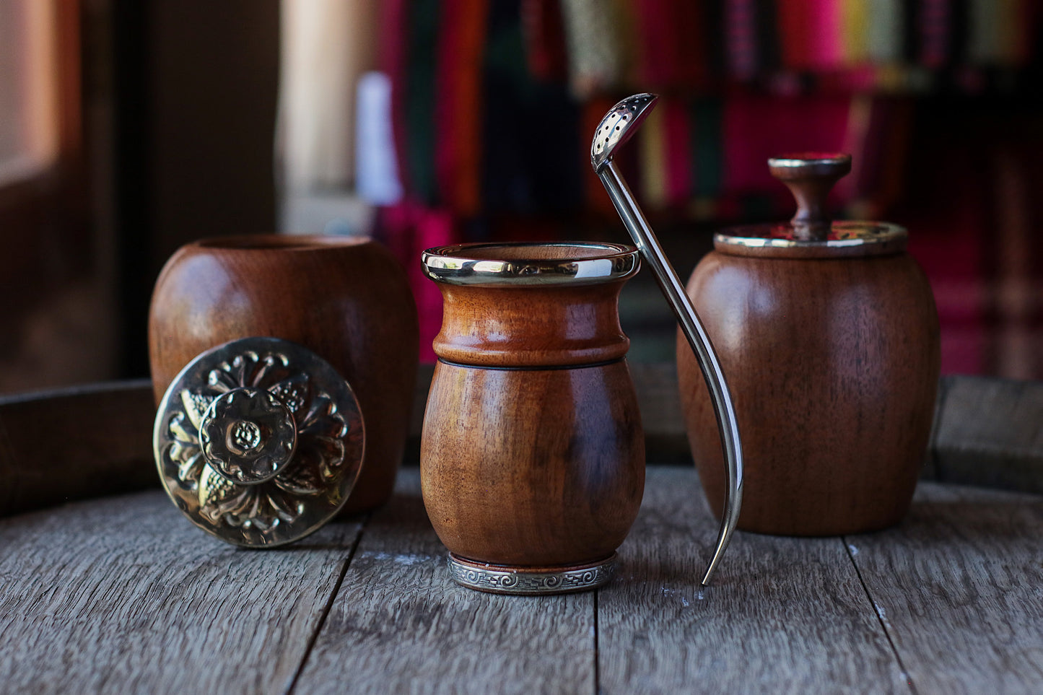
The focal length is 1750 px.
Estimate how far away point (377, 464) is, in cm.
65.1
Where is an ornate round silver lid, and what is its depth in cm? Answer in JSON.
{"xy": [259, 442], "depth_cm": 59.3}
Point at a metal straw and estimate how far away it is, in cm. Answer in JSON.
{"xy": [674, 294], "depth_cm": 57.5}
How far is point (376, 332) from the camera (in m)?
0.643
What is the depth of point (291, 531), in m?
0.602
